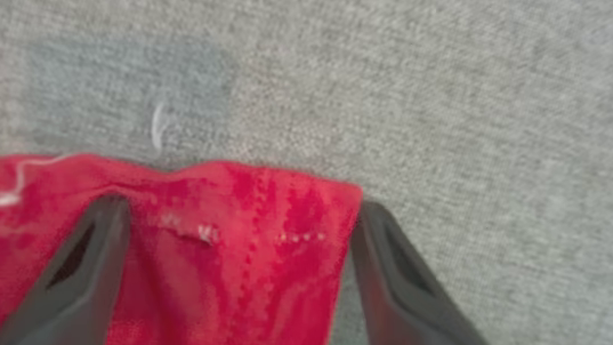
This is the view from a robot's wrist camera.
* **camera depth of pixel [579, 321]:** 98mm
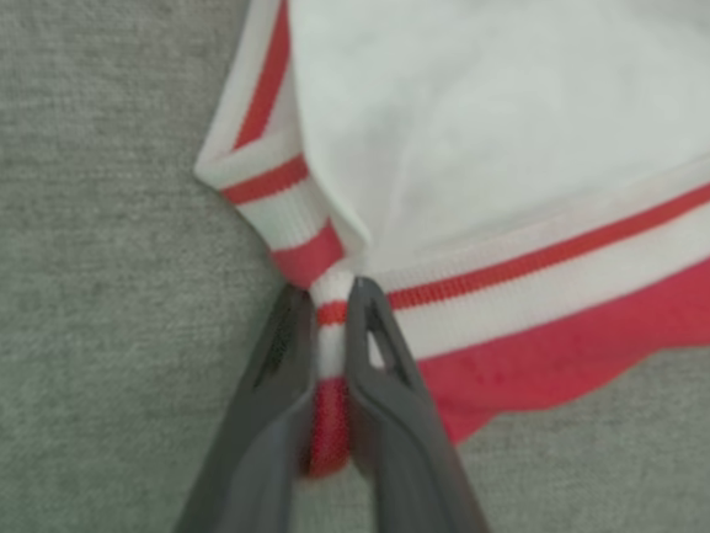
* **camera depth of pixel [415, 160]:** 99mm
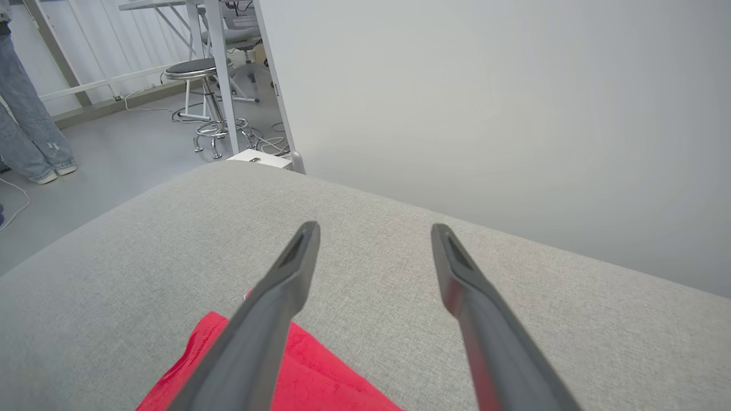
* **camera depth of pixel [360, 274]:** 346mm
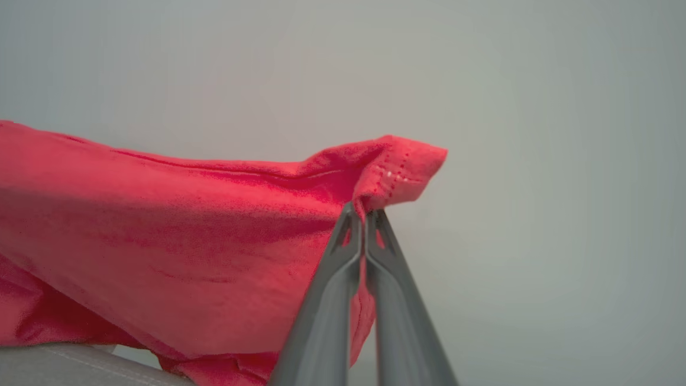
* **camera depth of pixel [412, 30]:** 194mm
